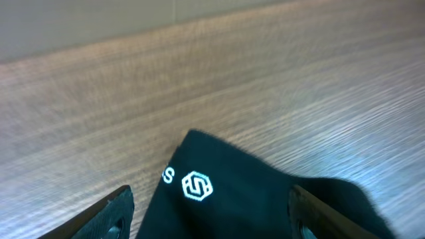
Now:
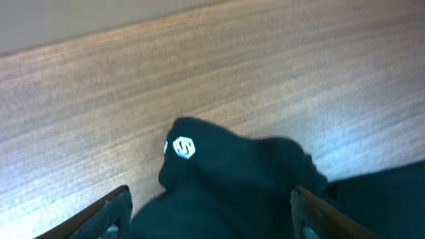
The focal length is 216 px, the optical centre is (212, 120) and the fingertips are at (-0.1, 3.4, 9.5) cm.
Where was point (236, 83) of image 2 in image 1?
[246, 108]
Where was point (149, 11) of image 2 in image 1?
[133, 22]
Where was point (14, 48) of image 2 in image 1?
out of view
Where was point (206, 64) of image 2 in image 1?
[205, 84]
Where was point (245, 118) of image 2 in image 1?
[262, 152]
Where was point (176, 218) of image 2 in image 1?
out of view
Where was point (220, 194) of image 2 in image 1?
out of view
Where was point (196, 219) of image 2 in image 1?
out of view
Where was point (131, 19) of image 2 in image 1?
[111, 32]
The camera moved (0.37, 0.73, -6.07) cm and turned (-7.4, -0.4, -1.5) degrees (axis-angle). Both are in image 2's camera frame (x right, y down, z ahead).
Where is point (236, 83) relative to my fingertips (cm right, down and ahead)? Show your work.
Same point in image 1: (246, 108)
Lens distortion: small
With the camera's turn undone = (246, 108) rotated by (7.4, 0.4, 1.5) degrees = (249, 81)
Parallax in x = 249 - 236 = 13 px
Pixels from centre = 249 - 212 = 37 px
Depth = (focal length × move right - pixels from centre × move ahead) / parallax = (216 × 0.37 - 37 × (-6.07)) / 13 = (79.92 - (-224.59)) / 13 = 304.51 / 13 = 23.4 cm
Right of the camera = (x - centre x) × depth / focal length = (236 - 212) × 23.4 / 216 = 2.6 cm
Down from the camera = (y - centre y) × depth / focal length = (83 - 120) × 23.4 / 216 = -4.0 cm
From the fingertips = (right, down, depth) - fingertips = (2.6, -4.0, 23.4) - (-0.1, 3.4, 9.5) = (2.7, -7.4, 13.9) cm
Between the fingers? no
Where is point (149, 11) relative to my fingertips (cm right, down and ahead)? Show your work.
Same point in image 1: (133, 22)
Lens distortion: small
With the camera's turn undone = (133, 22) rotated by (7.4, 0.4, 1.5) degrees = (132, -16)
Parallax in y = -16 - 11 = -27 px
Pixels from centre = -16 - 120 = -136 px
Depth = (focal length × move down - pixels from centre × move ahead) / parallax = (216 × 0.73 - (-136) × (-6.07)) / (-27) = (157.68 - 825.52) / (-27) = -667.84 / (-27) = 24.7 cm
Right of the camera ≈ -7.4 cm
Down from the camera ≈ -12.5 cm
From the fingertips = (right, down, depth) - fingertips = (-7.4, -12.5, 24.7) - (-0.1, 3.4, 9.5) = (-7.3, -15.9, 15.2) cm
Between the fingers? no
